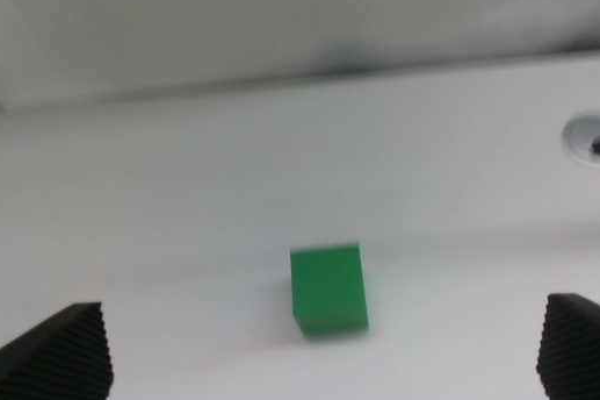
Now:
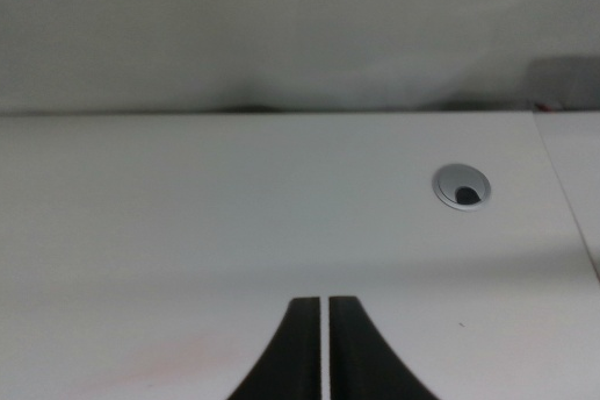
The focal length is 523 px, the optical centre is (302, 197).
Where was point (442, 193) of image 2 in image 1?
[575, 150]
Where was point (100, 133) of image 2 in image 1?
[203, 108]
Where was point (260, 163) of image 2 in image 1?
[367, 128]
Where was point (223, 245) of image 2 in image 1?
[335, 218]
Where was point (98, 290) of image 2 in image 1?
[217, 266]
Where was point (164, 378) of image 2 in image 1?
[289, 354]
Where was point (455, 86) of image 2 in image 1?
[582, 25]
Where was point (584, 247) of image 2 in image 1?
out of view
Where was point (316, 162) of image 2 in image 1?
[427, 123]
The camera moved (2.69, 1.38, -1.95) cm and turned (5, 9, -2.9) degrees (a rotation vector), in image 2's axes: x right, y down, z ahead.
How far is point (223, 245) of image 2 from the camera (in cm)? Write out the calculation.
Match in image 1: (335, 218)
Lens distortion: small
Without the rotation = (335, 218) rotated by (-5, -9, 2.9) degrees = (250, 264)
Shift in x = 250 - 223 = 27 px
Pixels from centre = 250 - 302 = -52 px
Depth = (focal length × move right - pixels from centre × move ahead) / shift = (523 × 2.69 - (-52) × (-1.95)) / 27 = (1406.87 - 101.4) / 27 = 1305.47 / 27 = 48.4 cm
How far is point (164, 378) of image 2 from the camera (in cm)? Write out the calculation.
Match in image 1: (289, 354)
Lens distortion: small
Without the rotation = (289, 354) rotated by (-5, -9, 2.9) degrees = (194, 406)
Shift in x = 194 - 164 = 30 px
Pixels from centre = 194 - 302 = -108 px
Depth = (focal length × move right - pixels from centre × move ahead) / shift = (523 × 2.69 - (-108) × (-1.95)) / 30 = (1406.87 - 210.6) / 30 = 1196.27 / 30 = 39.9 cm
